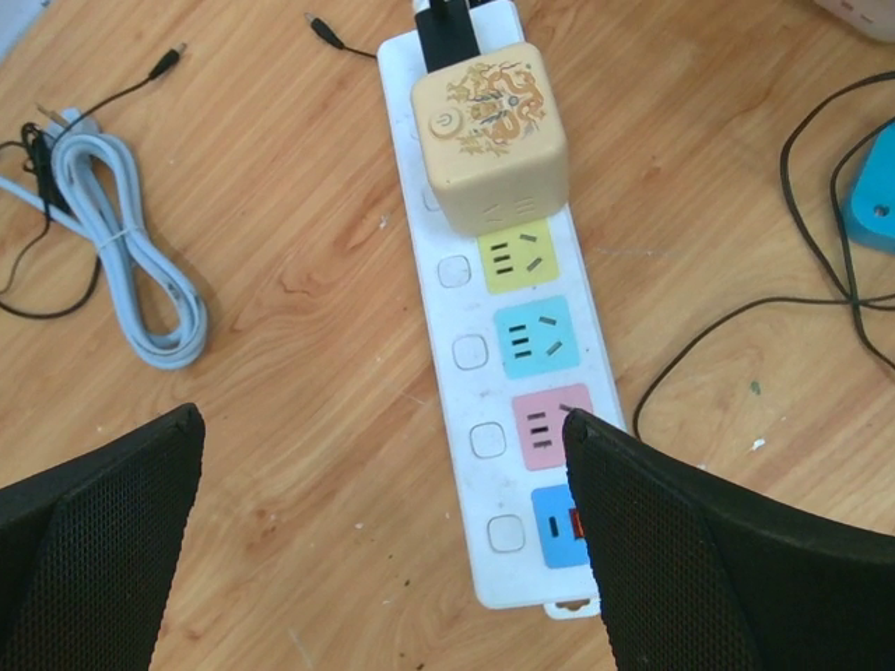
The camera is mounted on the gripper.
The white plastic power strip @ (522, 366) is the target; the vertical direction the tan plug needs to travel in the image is down.
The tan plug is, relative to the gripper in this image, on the right.
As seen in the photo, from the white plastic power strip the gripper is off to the left.
